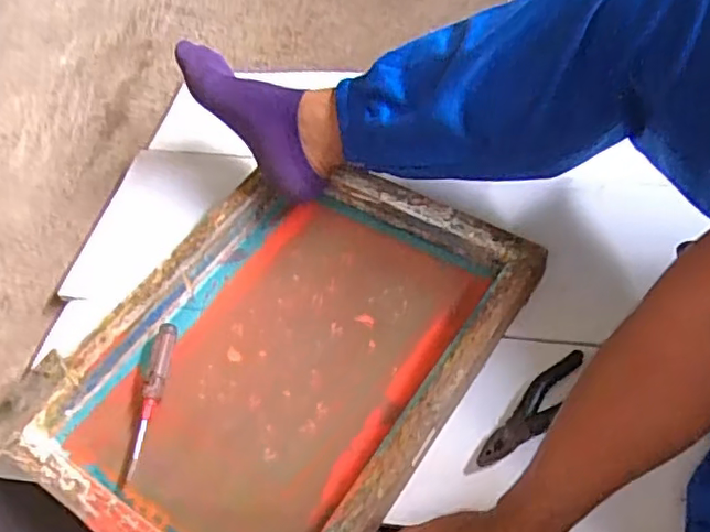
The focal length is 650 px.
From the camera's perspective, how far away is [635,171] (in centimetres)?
71.0

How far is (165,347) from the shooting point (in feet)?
2.285

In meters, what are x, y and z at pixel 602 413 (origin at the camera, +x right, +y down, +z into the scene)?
(0.175, 0.104, 0.434)

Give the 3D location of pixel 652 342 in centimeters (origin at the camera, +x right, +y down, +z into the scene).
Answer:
(19.7, 5.0, 40.6)

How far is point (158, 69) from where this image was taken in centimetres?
98.2

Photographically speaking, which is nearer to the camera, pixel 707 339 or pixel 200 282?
pixel 707 339

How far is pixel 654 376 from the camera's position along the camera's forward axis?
1.346 ft

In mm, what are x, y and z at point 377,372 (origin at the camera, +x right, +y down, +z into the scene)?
(26, 109, 652)

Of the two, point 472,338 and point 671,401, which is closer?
point 671,401

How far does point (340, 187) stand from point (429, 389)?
0.901ft

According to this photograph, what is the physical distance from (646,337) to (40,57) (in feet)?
3.293

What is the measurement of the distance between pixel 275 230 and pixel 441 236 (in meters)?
0.197

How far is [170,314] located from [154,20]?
0.540m

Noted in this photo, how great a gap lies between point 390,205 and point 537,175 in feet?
0.536

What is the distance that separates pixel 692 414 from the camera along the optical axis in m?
0.406

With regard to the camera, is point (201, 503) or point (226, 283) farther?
point (226, 283)

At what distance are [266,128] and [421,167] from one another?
18.6 cm

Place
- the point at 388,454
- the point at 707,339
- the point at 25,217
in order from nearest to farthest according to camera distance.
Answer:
the point at 707,339
the point at 388,454
the point at 25,217

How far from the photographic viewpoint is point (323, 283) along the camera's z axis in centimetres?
71.3

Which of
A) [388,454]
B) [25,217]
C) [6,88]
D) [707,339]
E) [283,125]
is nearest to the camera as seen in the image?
[707,339]

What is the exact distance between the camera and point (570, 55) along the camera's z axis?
563 mm

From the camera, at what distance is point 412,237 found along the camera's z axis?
0.734m

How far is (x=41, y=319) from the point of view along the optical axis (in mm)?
784
